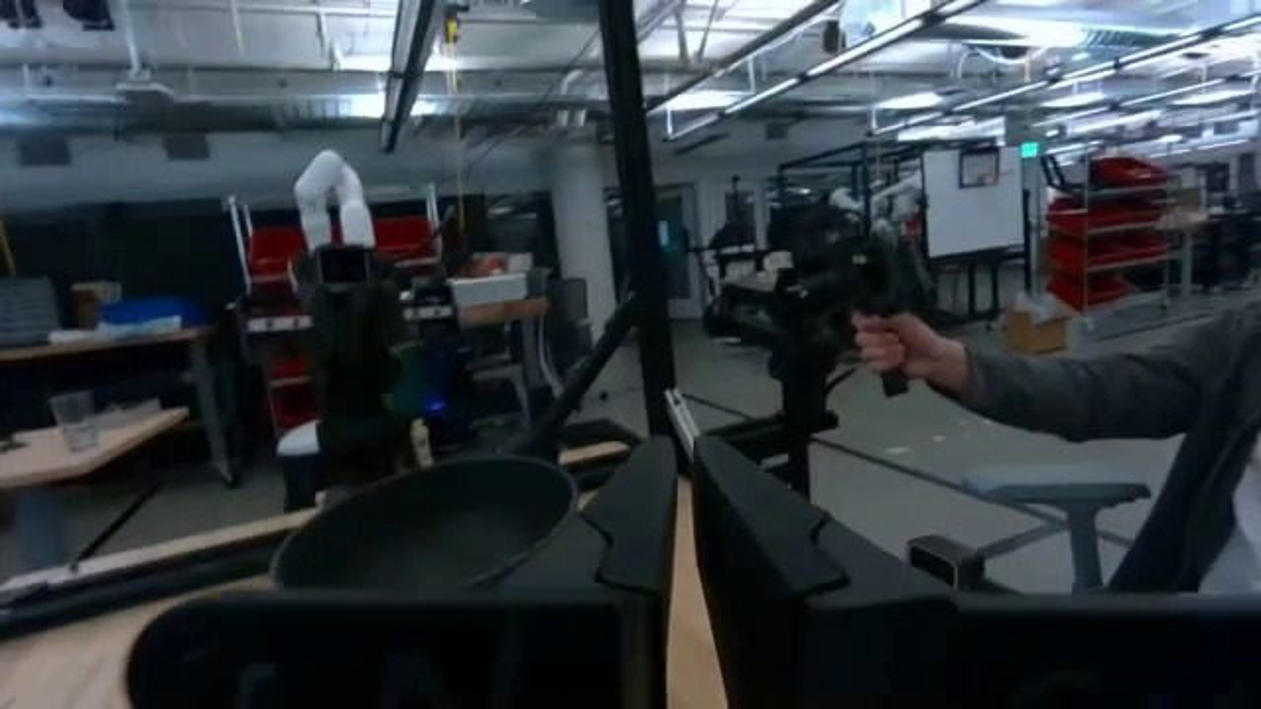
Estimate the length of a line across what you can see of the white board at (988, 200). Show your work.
True size ~ 78.0 cm
Edge pixels: (926, 204), (1023, 198)
Size in pixels = sqrt((1023 - 926)**2 + (204 - 198)**2) = 97 px
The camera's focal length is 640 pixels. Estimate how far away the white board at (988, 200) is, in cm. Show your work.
Depth = focal length * true size / size in pixels = 640 * 78.0 / 97 = 514.6 cm
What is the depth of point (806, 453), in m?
0.942
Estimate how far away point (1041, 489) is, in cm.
85.5
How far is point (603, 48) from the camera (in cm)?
77.9
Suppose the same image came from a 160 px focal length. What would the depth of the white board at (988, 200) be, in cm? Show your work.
Depth = focal length * true size / size in pixels = 160 * 78.0 / 97 = 128.7 cm
